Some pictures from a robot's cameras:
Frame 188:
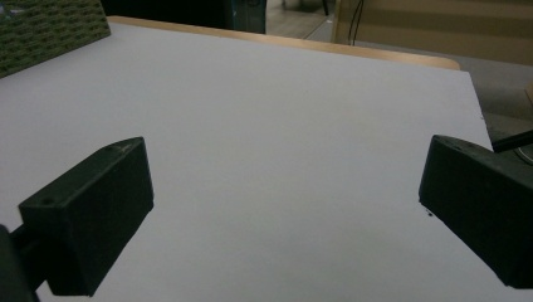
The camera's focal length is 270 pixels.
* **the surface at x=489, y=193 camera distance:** 0.068 m
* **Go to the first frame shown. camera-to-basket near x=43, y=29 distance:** 0.412 m
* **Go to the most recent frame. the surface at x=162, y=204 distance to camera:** 0.211 m
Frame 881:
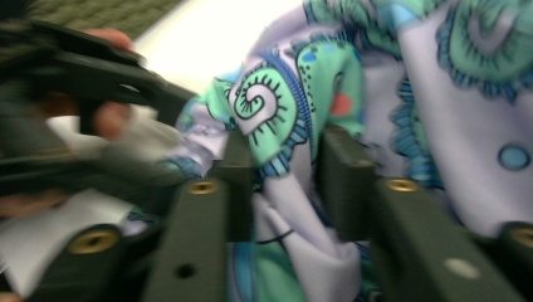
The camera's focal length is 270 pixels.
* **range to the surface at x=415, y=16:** 0.101 m
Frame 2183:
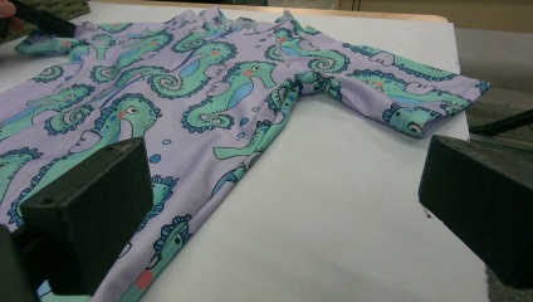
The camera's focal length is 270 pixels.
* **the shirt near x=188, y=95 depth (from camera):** 0.251 m
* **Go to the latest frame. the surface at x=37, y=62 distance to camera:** 0.345 m
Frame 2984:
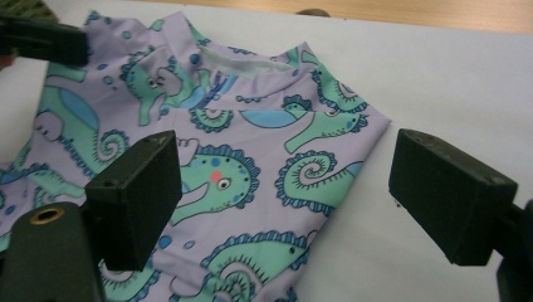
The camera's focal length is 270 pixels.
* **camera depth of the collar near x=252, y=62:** 0.233 m
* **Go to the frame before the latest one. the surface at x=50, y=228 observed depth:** 0.052 m
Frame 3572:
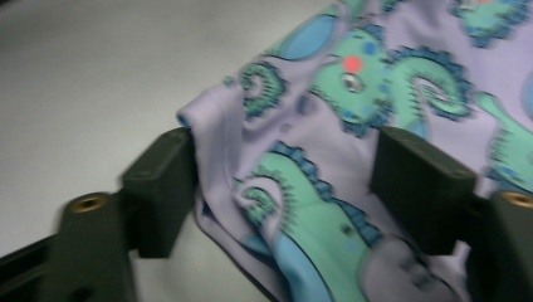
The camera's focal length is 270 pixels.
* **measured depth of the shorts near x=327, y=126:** 0.104 m
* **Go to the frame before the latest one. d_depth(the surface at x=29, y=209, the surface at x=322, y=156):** 0.045 m
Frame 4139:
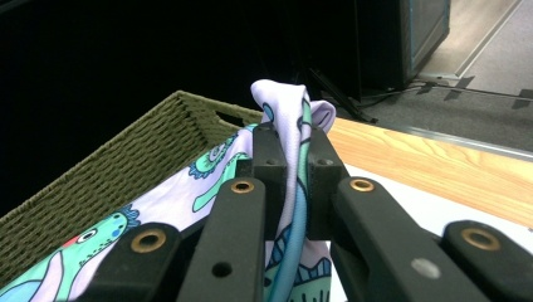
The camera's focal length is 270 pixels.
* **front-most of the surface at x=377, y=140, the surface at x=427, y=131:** the surface at x=377, y=140
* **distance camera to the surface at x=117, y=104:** 0.946 m
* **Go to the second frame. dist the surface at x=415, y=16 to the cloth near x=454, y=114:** 0.039 m
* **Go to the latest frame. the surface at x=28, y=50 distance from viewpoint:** 0.746 m
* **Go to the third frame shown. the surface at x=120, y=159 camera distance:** 0.069 m
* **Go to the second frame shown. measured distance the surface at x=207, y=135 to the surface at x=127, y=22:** 0.229 m
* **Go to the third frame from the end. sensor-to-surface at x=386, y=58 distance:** 0.212 m
